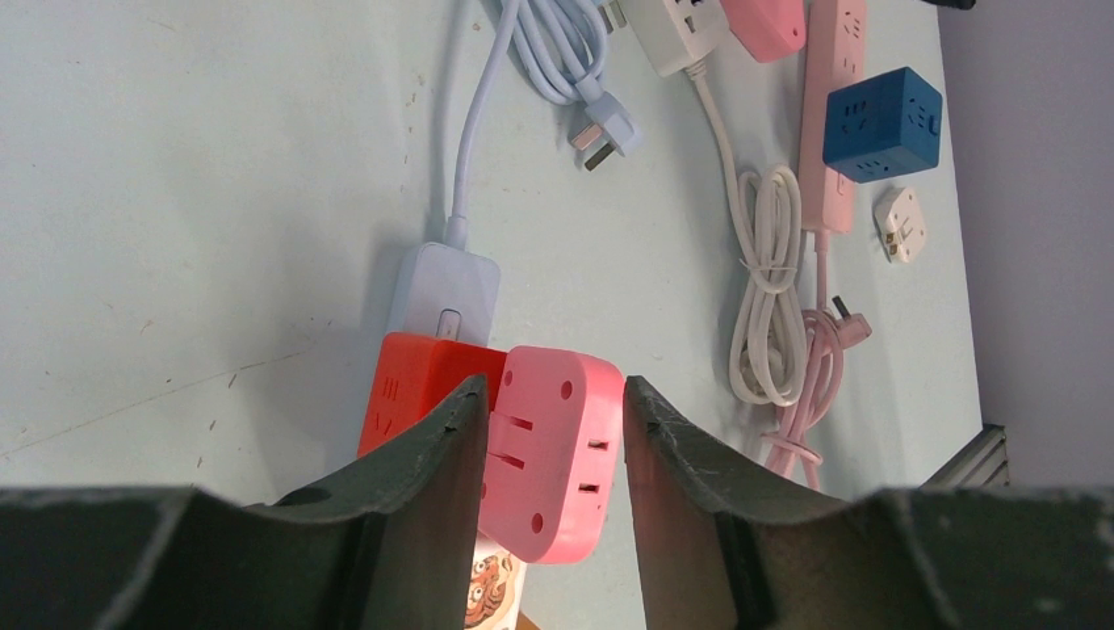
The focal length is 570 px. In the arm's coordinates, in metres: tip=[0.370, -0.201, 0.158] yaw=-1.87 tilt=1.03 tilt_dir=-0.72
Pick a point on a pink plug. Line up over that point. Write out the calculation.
Pink plug: at (555, 429)
Spot straight below the gripper: (385, 363)
Error right in the image: about 0.012 m
Error up in the image: about -0.015 m
Image right, in the arm's axes = (cos(yaw), sin(yaw)) = (cos(-1.87), sin(-1.87)) = (-0.295, -0.956)
Image up, in the arm's axes = (-sin(yaw), cos(yaw)) = (0.956, -0.295)
Move = error right * image right + error up * image up = 0.012 * (-0.295, -0.956) + (-0.015) * (0.956, -0.295) = (-0.018, -0.007) m
Target = tip + move = (0.370, -0.201) + (-0.018, -0.007) = (0.352, -0.208) m
Distance to move = sqrt((-0.018)^2 + (-0.007)^2) = 0.019 m
Lined up before moving (within 0.02 m)? 0.019 < 0.02, so yes
